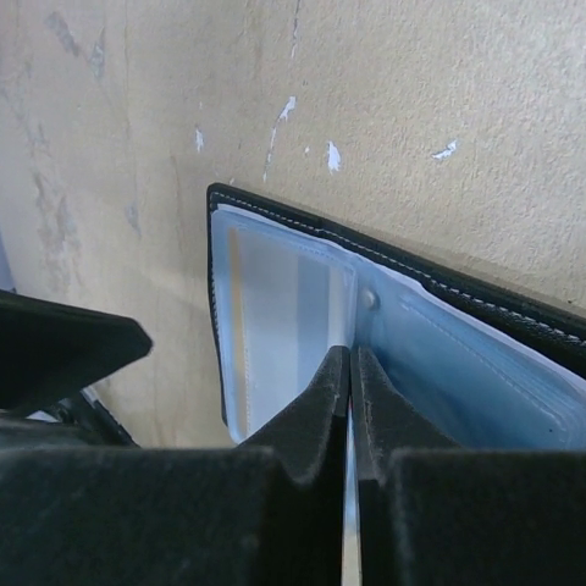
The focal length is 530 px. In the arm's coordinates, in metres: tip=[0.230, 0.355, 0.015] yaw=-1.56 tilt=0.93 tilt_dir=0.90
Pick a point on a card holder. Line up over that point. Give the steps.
Card holder: at (520, 377)
Going straight down, the gripper lands at: (367, 348)
Error right in the image ≈ 0.053 m
Error up in the image ≈ 0.015 m, after correcting for the viewing angle (in raw pixels, the point is below the landing spot)
Image right, in the arm's axes = (cos(yaw), sin(yaw)) = (cos(-1.56), sin(-1.56)) = (0.011, -1.000)
Image up, in the arm's axes = (-sin(yaw), cos(yaw)) = (1.000, 0.011)
Move = error right × image right + error up × image up = 0.053 × (0.011, -1.000) + 0.015 × (1.000, 0.011) = (0.016, -0.053) m
Target = tip + move = (0.230, 0.355) + (0.016, -0.053) = (0.246, 0.302) m
Distance to move = √(0.016² + (-0.053)²) = 0.055 m
Lined up already (within 0.02 m)? 0.055 ≥ 0.02, so no
